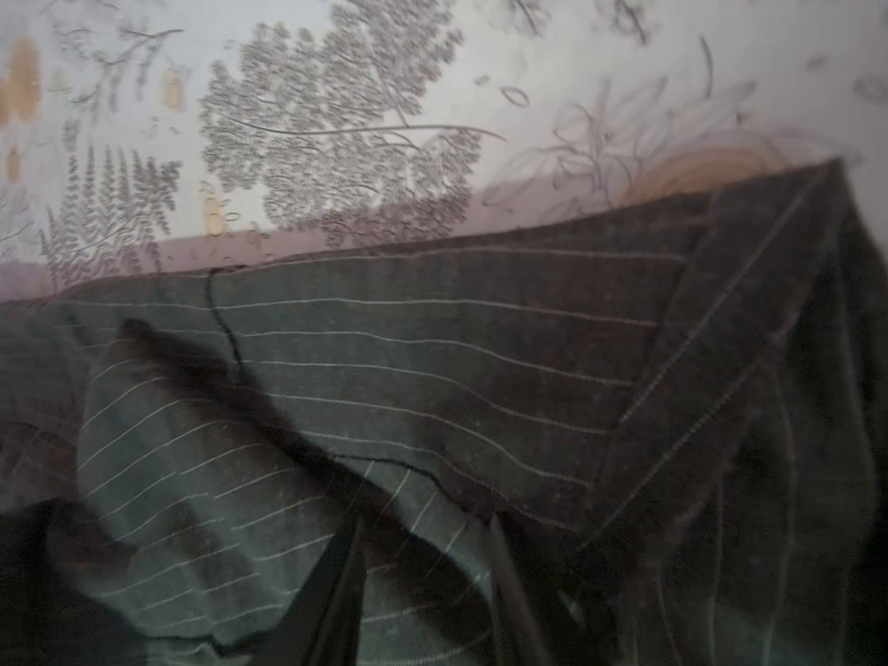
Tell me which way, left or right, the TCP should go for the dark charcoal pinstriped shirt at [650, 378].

right

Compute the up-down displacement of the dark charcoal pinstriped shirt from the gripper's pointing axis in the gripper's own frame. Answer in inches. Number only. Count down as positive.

-1.8

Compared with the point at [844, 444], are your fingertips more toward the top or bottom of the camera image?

bottom

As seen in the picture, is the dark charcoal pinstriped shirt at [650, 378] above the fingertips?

yes

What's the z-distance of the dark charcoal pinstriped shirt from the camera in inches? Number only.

2.8

